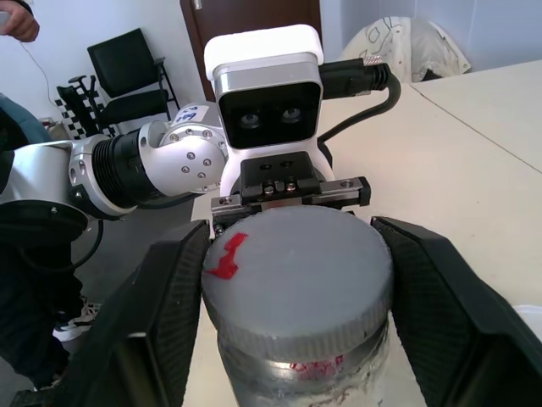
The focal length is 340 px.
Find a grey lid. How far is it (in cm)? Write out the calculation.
Position in the image: (307, 294)
Edge pixels: (203, 287), (391, 280)
Apparent size = √((391 − 203)² + (287 − 280)²) = 188 px
Actual size ≈ 4.5 cm
Depth = focal length × actual size ÷ apparent size = 340 × 4.5 ÷ 188 = 8.1 cm
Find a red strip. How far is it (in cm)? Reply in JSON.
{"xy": [226, 269], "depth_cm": 8.5}
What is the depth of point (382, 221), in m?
0.099
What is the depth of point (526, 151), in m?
0.397
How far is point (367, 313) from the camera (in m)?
0.071
